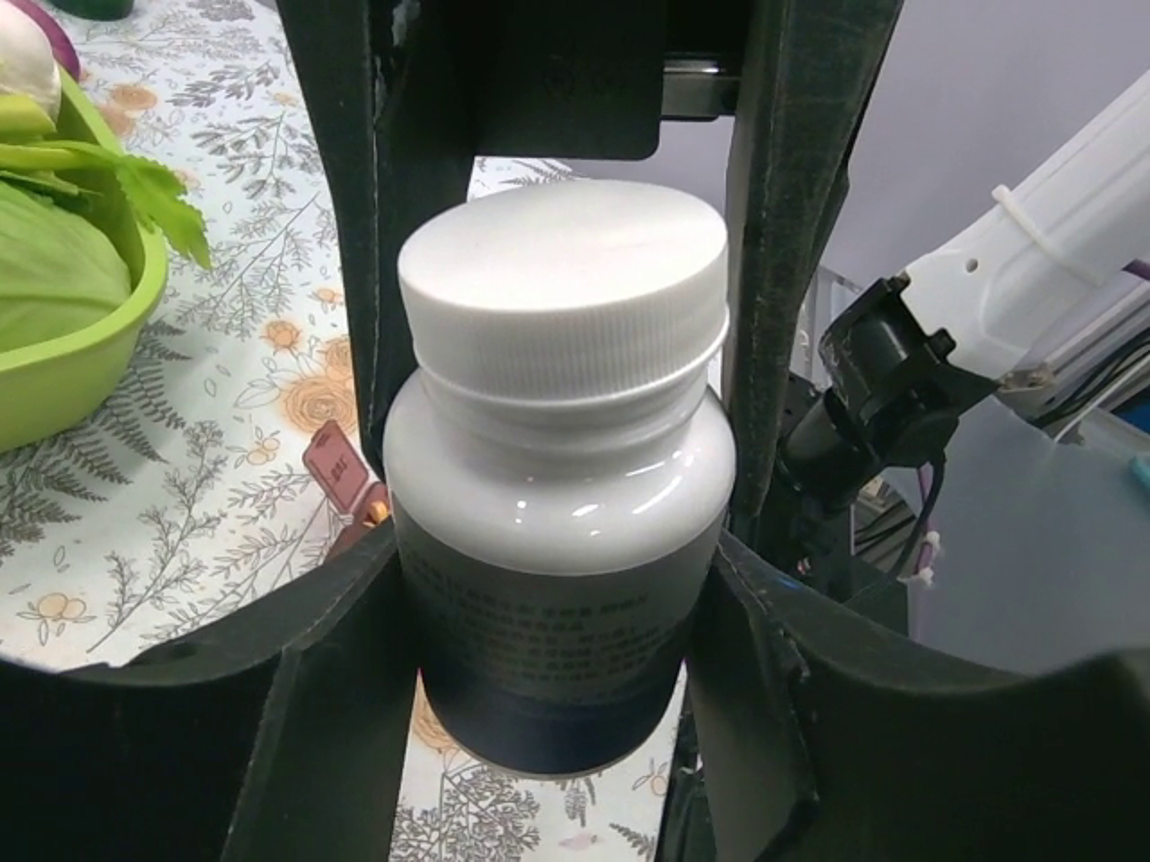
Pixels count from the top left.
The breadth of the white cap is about 3.5 cm.
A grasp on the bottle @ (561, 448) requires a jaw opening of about 4.6 cm.
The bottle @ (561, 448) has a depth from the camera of 7.9 cm.
